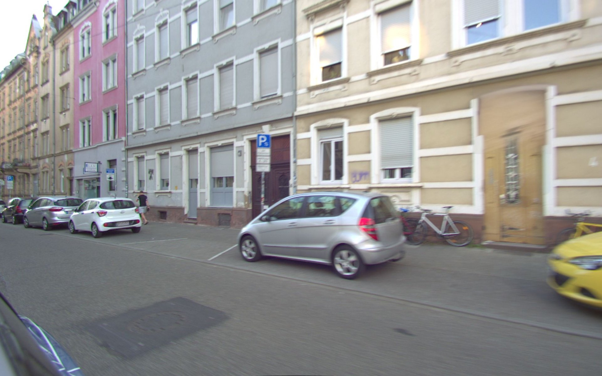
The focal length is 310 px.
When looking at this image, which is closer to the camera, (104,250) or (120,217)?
(104,250)

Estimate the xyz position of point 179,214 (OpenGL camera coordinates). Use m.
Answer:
(-6.10, -1.41, -16.30)

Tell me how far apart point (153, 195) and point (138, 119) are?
5.06m

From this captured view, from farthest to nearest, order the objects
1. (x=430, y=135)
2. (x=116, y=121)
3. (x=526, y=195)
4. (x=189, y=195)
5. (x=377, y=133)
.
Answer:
(x=116, y=121) → (x=189, y=195) → (x=377, y=133) → (x=430, y=135) → (x=526, y=195)

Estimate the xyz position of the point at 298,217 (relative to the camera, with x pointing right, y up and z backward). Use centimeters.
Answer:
(5, -60, -627)

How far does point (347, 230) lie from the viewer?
18.3 ft

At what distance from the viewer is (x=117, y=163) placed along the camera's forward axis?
803 inches

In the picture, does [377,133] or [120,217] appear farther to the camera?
[120,217]

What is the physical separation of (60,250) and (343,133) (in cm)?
960

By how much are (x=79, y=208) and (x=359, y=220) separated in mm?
12554

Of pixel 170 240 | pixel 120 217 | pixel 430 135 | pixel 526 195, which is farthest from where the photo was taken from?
pixel 120 217

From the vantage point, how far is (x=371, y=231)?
17.9 feet

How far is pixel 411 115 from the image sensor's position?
953 centimetres

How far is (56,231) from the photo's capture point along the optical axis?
1480 cm

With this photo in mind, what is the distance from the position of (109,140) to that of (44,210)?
753 cm

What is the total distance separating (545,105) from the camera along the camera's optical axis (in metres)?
9.20

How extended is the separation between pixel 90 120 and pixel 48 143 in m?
9.77

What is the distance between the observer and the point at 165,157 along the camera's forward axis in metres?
17.6

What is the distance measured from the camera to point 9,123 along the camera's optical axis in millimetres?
38341

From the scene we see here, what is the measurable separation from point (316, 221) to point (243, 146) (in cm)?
833

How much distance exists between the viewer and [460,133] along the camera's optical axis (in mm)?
8592

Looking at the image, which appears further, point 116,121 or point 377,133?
point 116,121

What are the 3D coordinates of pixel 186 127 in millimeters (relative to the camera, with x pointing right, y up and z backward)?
(-5661, 2965, -16099)
